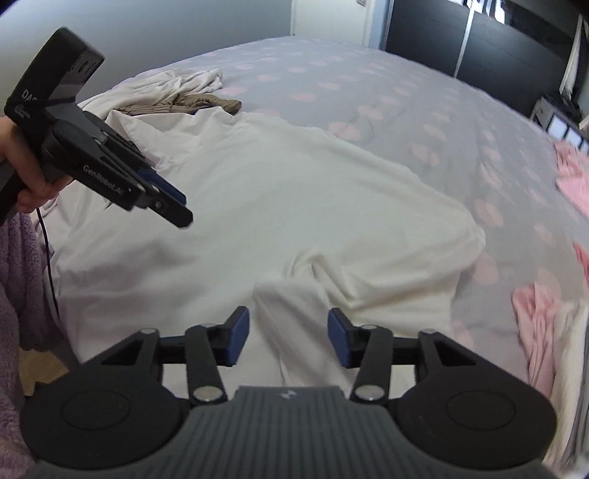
Q1. What's the depth to the spot at pixel 233,59, in inches? Answer in a sentence.
A1. The spot at pixel 233,59 is at a depth of 34.9 inches.

Q2. Work out how far the spot at pixel 252,75 is from the camera's viewpoint. Answer in inches. Answer in a sentence.
A2. The spot at pixel 252,75 has a depth from the camera of 29.3 inches.

Q3. How far away from the viewer does the spot at pixel 236,40 sit, in inches? Answer in a sentence.
A3. The camera is separated from the spot at pixel 236,40 by 72.7 inches.

Q4. Any idea how far the spot at pixel 252,75 is from the spot at pixel 233,59, in inches? Answer in a sentence.
A4. The distance from the spot at pixel 252,75 to the spot at pixel 233,59 is 10.4 inches.

Q5. Estimate the extra distance from the camera to the spot at pixel 377,17 compared with the spot at pixel 71,140. Answer in inches. Answer in a sentence.
A5. The depth of the spot at pixel 377,17 minus the depth of the spot at pixel 71,140 comes out to 61.8 inches.

Q6. What's the as-the-crow-flies distance from the spot at pixel 422,34 to the spot at pixel 377,17, in inches? Answer in a sentence.
A6. The direct distance between the spot at pixel 422,34 and the spot at pixel 377,17 works out to 16.4 inches.

